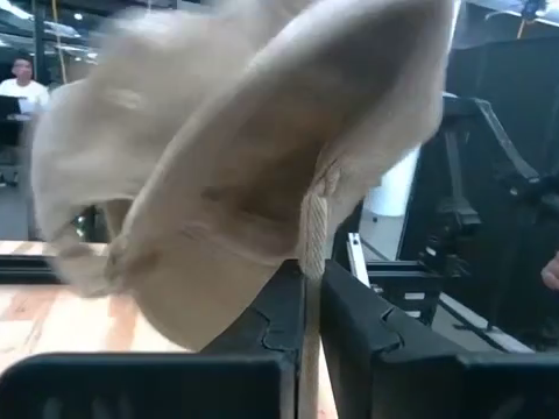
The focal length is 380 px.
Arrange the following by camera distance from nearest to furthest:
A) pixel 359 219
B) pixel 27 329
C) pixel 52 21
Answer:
1. pixel 27 329
2. pixel 359 219
3. pixel 52 21

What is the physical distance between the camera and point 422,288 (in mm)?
784

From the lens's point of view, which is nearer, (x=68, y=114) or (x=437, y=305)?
(x=68, y=114)

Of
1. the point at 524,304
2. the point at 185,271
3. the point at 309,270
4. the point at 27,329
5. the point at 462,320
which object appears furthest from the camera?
the point at 462,320

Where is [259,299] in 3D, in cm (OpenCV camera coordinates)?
(-0.4, 1.9, 7.9)

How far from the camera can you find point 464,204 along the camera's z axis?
29.95 inches

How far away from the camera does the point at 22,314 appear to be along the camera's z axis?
515 mm

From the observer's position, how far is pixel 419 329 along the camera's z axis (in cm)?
6.6

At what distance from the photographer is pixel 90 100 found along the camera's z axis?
0.495 feet

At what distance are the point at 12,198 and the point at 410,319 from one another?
13.970 feet

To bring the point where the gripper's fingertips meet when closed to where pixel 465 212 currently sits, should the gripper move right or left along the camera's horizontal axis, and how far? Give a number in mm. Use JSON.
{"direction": "right", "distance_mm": 363}

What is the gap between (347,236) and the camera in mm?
711

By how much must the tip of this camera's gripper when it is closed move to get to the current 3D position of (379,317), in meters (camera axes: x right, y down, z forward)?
(0.009, 0.000, -0.039)

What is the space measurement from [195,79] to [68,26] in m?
4.460

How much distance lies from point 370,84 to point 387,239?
363.2 cm

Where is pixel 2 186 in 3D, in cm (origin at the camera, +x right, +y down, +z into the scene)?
(-280.6, -23.0, 377.3)

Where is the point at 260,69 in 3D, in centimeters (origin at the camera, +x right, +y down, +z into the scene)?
(-0.5, -3.8, 10.3)

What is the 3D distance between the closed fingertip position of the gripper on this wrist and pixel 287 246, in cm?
2.4

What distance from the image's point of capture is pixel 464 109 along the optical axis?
717 mm

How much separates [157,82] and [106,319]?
1.569ft

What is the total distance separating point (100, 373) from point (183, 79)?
13.1cm

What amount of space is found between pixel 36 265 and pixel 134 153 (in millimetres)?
605

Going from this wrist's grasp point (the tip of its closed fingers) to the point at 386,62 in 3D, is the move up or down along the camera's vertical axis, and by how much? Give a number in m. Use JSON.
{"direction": "up", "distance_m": 0.061}

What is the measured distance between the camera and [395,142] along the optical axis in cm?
10.6

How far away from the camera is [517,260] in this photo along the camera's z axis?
87.51 inches

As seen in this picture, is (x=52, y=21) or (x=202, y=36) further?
(x=52, y=21)
